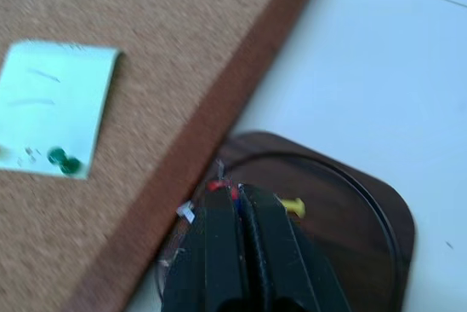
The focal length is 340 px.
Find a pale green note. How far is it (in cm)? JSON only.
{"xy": [47, 104], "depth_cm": 14.9}
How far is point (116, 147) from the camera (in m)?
0.14
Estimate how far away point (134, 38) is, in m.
0.17
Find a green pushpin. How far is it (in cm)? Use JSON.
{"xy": [70, 165], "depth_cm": 13.4}
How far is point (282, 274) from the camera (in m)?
0.06
